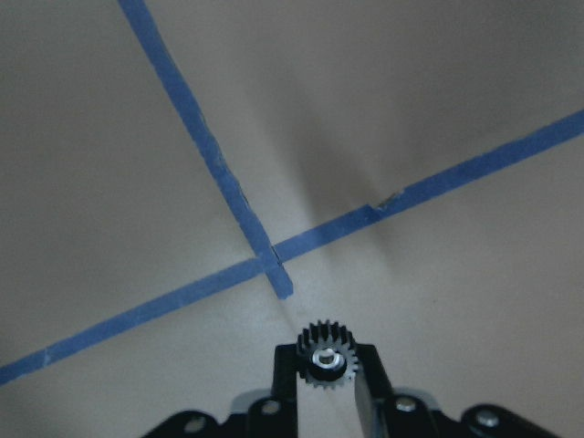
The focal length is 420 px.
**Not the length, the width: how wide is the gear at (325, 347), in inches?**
~0.7in

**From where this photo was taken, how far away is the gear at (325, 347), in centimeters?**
~14.2cm

